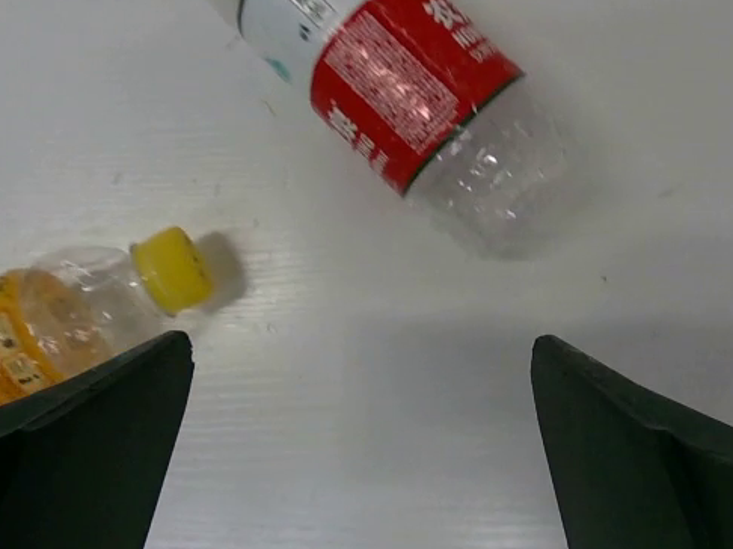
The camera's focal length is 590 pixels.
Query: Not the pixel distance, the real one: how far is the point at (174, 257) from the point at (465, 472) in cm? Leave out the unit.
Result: 14.6
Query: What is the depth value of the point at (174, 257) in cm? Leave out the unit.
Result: 22.6
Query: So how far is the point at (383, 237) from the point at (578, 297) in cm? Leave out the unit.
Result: 8.4
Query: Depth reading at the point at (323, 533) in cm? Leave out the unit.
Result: 25.2
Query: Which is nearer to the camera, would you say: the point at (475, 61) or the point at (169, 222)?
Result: point at (475, 61)
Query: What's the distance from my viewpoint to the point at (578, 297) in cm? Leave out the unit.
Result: 24.2
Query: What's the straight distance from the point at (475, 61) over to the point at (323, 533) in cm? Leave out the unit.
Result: 19.7
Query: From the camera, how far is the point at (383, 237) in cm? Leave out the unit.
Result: 25.1
